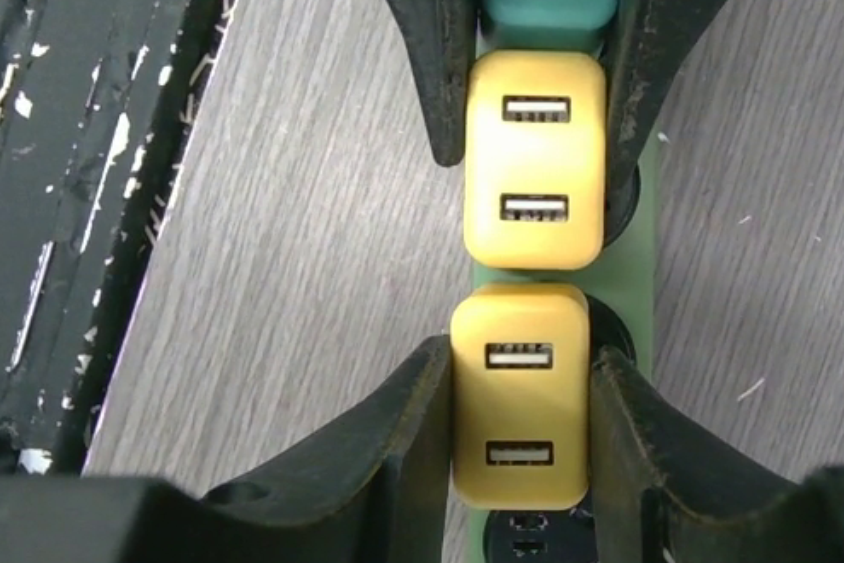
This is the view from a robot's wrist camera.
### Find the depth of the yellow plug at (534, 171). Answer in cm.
13.3

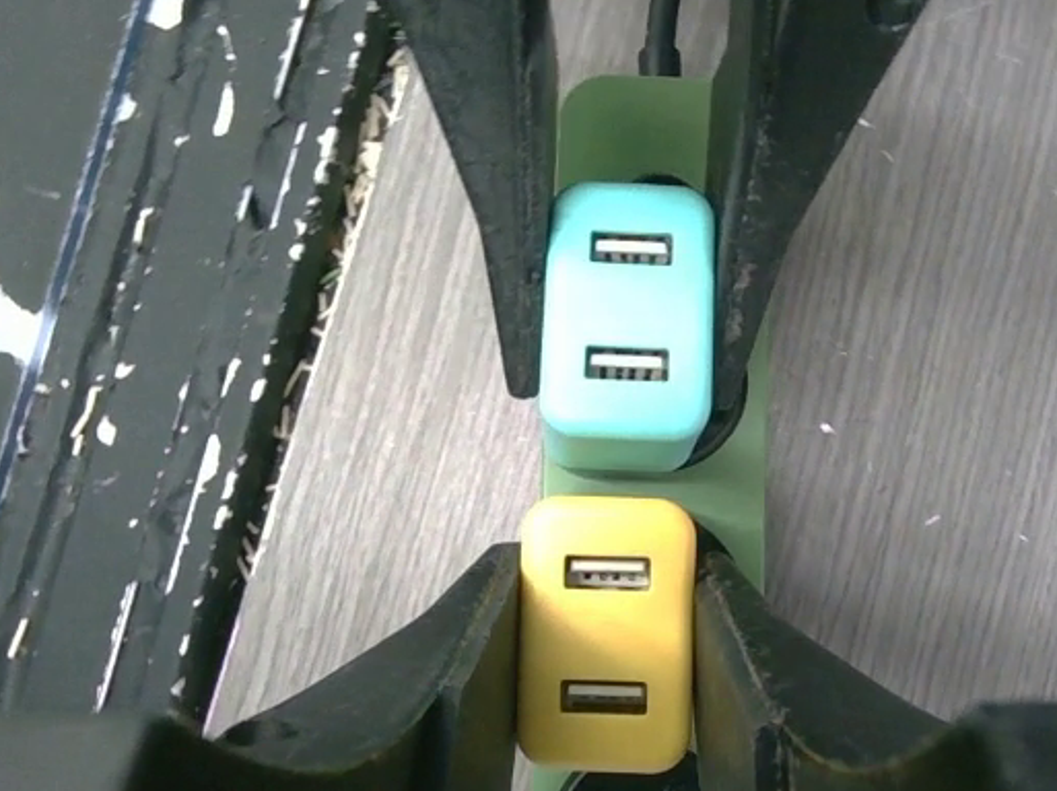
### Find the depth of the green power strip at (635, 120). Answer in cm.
18.9

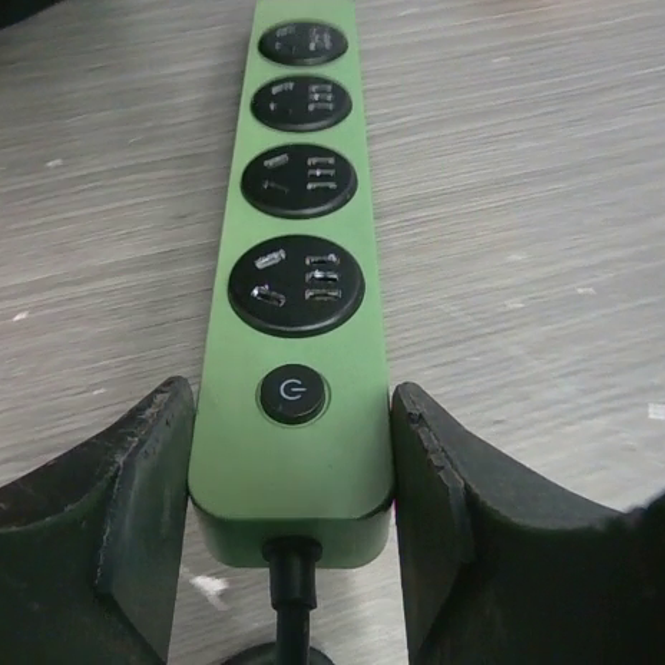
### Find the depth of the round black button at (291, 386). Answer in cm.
14.1

